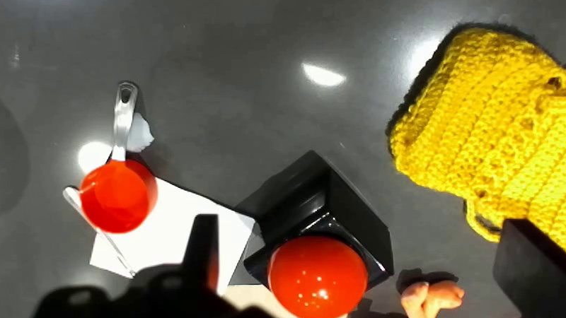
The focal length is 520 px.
(1) Report the point-to-point distance between the spot at (286, 288) and the tabletop located at (252, 32).
[a] 204.9 centimetres
[b] 22.5 centimetres
[c] 47.0 centimetres
[d] 98.1 centimetres
Solution: b
(2) Between the spot at (454, 244) and the tabletop located at (252, 32), which is further from where the shot was taken?
[a] the tabletop located at (252, 32)
[b] the spot at (454, 244)
Solution: b
(3) Tell me the distance from the viewpoint to the spot at (286, 288).
[a] 78.0 centimetres
[b] 244.2 centimetres
[c] 138.0 centimetres
[d] 44.1 centimetres
Solution: d
(4) Determine whether the spot at (486, 231) is positioned at a distance of less than 73 centimetres from the camera.
[a] Yes
[b] No
Solution: a
(5) What's the camera depth reading for the spot at (504, 193)?
[a] 46.2 centimetres
[b] 31.6 centimetres
Solution: a
(6) The spot at (298, 179) is how far from the camera?
[a] 51.4 centimetres
[b] 11.2 centimetres
[c] 5.2 centimetres
[d] 24.0 centimetres
Solution: a
(7) dist the spot at (298, 179) to the spot at (12, 92)?
[a] 29.4 centimetres
[b] 51.2 centimetres
[c] 89.2 centimetres
[d] 16.9 centimetres
Solution: a
